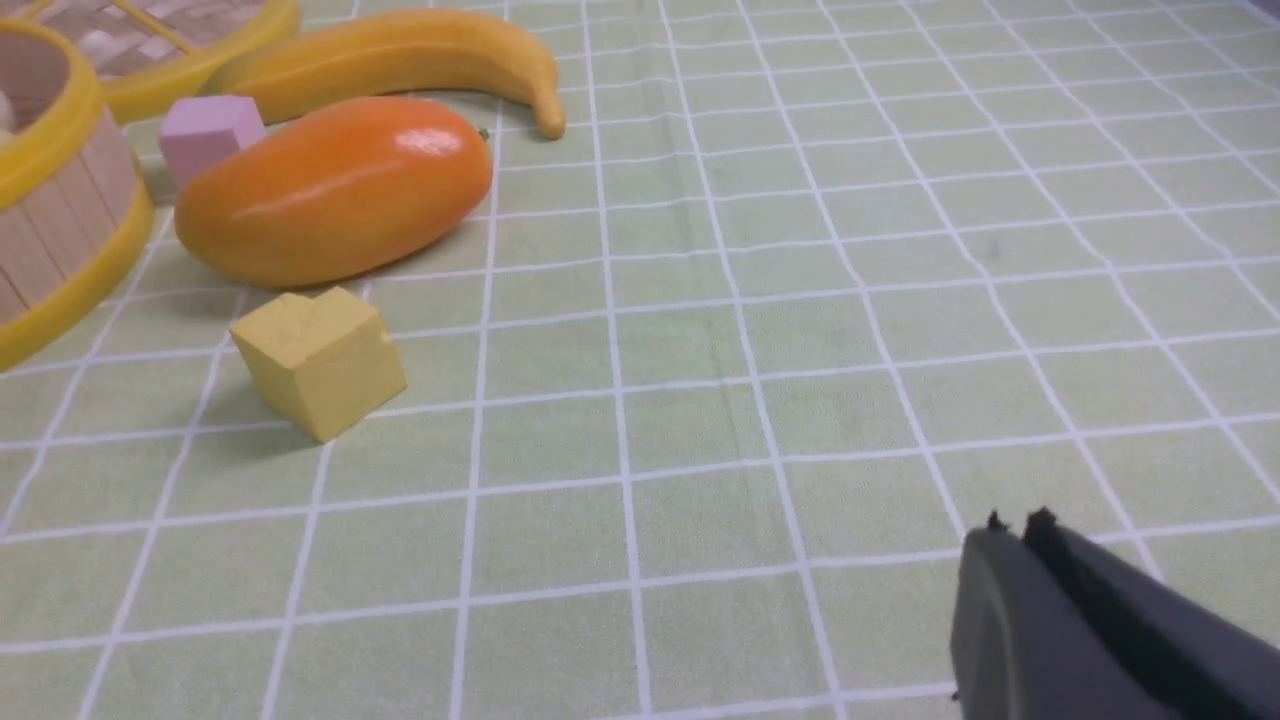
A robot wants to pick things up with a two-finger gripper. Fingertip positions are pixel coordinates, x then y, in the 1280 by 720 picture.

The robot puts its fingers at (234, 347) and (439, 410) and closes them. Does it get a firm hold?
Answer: Yes

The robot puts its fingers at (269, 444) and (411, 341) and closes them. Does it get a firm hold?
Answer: Yes

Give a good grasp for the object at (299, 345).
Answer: [[202, 385], [457, 379]]

